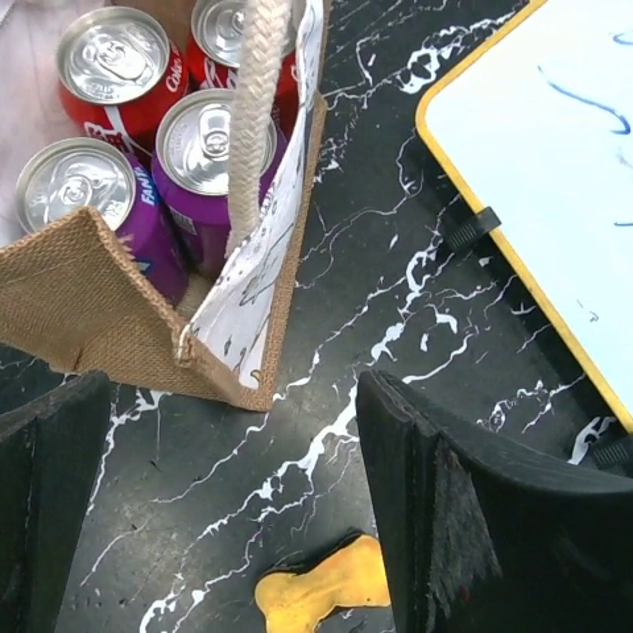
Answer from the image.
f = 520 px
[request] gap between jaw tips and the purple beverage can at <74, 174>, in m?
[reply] 0.136 m.
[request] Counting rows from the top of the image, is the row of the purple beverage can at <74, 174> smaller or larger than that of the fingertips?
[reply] Smaller.
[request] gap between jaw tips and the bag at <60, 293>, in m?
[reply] 0.114 m.
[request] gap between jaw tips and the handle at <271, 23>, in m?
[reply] 0.091 m.
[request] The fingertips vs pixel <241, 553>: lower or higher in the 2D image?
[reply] Higher.
